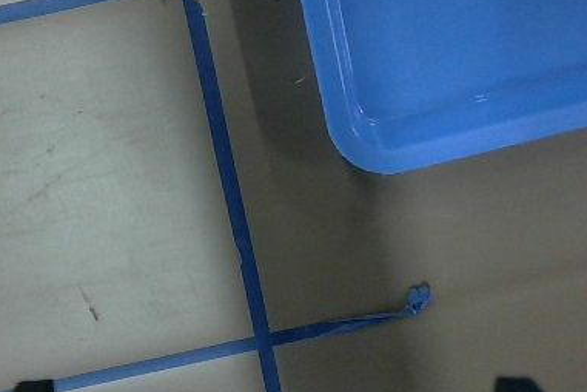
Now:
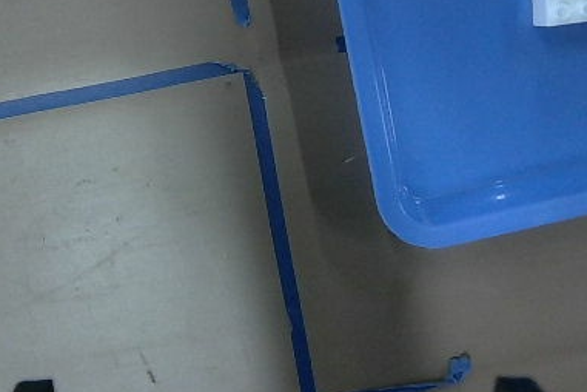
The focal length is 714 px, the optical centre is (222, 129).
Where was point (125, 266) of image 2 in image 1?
[59, 200]
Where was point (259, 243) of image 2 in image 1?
[203, 172]
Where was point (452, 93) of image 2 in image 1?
[410, 4]
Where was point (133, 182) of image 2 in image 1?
[63, 110]
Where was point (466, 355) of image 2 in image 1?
[425, 285]
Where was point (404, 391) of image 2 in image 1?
[361, 322]
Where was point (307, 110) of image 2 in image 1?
[251, 26]
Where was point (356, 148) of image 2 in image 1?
[306, 68]
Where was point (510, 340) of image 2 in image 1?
[472, 267]
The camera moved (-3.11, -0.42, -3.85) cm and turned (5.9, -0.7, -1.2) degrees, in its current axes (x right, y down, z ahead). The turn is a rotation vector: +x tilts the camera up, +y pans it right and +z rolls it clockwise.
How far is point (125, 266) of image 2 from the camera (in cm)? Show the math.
Match in image 1: (59, 200)
Lens distortion: small
Without the rotation = (59, 200) rotated by (-5.9, 0.7, 1.2) degrees = (63, 272)
Shift in x = 63 - 125 = -62 px
Pixels from centre = 63 - 222 = -159 px
Depth = (focal length × move right - pixels from centre × move ahead) / shift = (714 × (-3.11) - (-159) × (-3.85)) / (-62) = (-2220.54 - 612.15) / (-62) = -2832.69 / (-62) = 45.7 cm
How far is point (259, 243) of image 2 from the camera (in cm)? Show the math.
Match in image 1: (203, 172)
Lens distortion: small
Without the rotation = (203, 172) rotated by (-5.9, 0.7, 1.2) degrees = (210, 246)
Shift in x = 210 - 259 = -49 px
Pixels from centre = 210 - 222 = -12 px
Depth = (focal length × move right - pixels from centre × move ahead) / shift = (714 × (-3.11) - (-12) × (-3.85)) / (-49) = (-2220.54 - 46.2) / (-49) = -2266.74 / (-49) = 46.3 cm
